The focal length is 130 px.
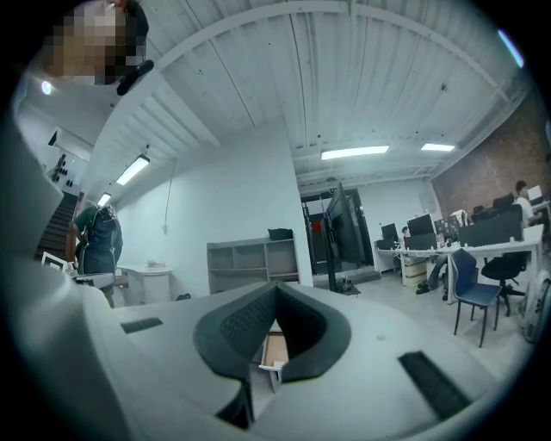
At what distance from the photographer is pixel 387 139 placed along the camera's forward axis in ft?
5.902

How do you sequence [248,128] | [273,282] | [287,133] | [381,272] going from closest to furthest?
1. [273,282]
2. [248,128]
3. [287,133]
4. [381,272]

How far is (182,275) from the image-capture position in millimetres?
1291

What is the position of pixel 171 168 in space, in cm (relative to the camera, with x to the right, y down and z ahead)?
(-181.8, -80.3, 177.5)

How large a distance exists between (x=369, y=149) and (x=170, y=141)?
10.057 feet

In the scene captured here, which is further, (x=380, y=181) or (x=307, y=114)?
(x=380, y=181)

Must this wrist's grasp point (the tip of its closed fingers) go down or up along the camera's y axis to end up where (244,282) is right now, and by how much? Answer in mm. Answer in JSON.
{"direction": "down", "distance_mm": 605}

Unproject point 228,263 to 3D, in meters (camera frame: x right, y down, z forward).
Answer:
(-0.489, 0.478, 1.195)

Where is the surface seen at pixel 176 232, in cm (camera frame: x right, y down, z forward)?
(-132.8, 22.4, 144.1)

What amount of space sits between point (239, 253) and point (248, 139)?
55.67 inches

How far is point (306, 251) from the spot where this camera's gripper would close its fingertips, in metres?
1.061

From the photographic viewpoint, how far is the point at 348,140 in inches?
76.49

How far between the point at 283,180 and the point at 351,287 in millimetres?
1407

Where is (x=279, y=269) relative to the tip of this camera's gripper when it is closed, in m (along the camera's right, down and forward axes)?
(0.022, 0.433, 1.001)

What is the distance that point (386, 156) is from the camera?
7.295 ft

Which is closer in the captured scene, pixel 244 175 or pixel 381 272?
pixel 244 175

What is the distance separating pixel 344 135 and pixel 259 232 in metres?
2.085

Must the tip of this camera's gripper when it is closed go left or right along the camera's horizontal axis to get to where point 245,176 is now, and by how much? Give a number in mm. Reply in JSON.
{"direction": "left", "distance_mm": 351}

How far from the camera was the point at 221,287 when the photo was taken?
1.170 metres

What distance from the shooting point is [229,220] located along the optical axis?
1.310 metres

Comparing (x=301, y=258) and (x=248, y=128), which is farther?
(x=248, y=128)

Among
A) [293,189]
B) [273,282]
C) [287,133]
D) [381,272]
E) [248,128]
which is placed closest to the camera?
[273,282]

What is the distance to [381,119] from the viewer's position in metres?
1.408

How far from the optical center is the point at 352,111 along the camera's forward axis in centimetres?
137.2

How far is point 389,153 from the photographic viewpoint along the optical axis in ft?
6.966

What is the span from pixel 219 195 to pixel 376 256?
401.2cm

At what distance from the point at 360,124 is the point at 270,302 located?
248.4 cm
